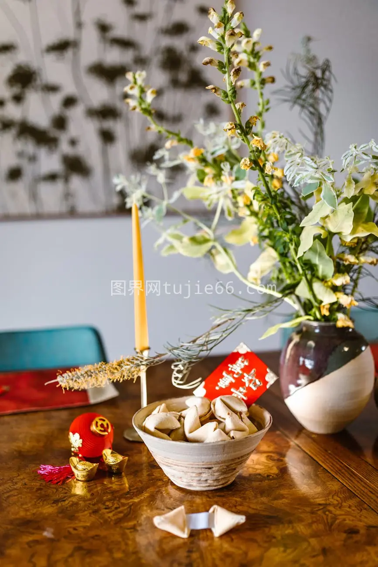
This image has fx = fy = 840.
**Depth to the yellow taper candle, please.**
111.7 centimeters

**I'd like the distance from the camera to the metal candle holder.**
114.4 centimeters

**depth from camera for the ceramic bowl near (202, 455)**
95.1 centimeters

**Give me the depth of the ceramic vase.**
111.9 centimeters

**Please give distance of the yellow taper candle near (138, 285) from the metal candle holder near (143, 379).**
13.1 centimeters

